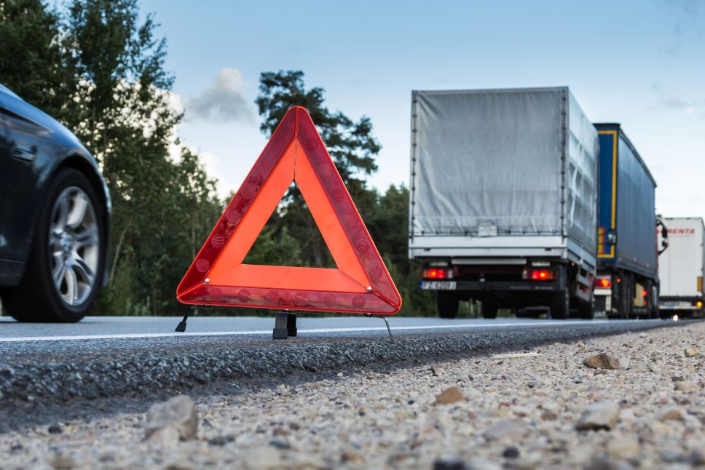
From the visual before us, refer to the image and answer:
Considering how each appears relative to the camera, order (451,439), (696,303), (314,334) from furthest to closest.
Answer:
(696,303), (314,334), (451,439)

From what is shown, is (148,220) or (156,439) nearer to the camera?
(156,439)

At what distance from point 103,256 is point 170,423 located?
4.07m

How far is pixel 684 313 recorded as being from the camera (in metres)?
38.3

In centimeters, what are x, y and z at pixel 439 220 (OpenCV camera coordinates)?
(151, -25, 1538)

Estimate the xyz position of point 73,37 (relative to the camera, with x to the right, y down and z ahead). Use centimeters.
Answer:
(-793, -563, 2518)

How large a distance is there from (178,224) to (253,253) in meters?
4.00

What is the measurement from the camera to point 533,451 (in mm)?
2042

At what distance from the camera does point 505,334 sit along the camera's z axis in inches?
268

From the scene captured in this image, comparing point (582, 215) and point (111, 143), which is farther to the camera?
point (111, 143)

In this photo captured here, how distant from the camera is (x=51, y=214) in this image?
542cm

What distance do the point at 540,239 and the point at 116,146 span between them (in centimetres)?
1570

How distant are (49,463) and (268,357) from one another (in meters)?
1.91

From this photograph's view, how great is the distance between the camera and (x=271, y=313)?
2759 centimetres

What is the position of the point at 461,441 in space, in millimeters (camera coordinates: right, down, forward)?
(270, 513, 2191)

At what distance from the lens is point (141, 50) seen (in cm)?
2614

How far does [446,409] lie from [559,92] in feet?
42.3

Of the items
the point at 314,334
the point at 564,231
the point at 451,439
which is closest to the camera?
the point at 451,439

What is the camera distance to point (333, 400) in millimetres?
3123

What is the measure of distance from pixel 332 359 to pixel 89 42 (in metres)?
23.2

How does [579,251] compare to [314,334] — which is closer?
[314,334]

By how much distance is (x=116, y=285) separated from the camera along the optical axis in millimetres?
17630

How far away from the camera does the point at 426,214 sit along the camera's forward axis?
50.6 ft
